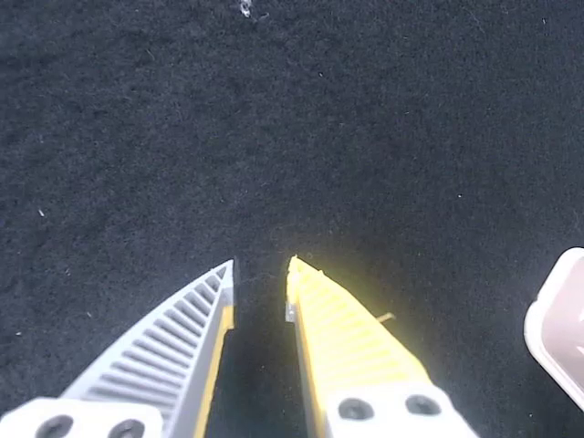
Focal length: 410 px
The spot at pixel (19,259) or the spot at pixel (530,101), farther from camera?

spot at pixel (530,101)

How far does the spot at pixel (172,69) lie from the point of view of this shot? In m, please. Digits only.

0.177

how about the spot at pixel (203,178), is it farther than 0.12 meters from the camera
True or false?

true

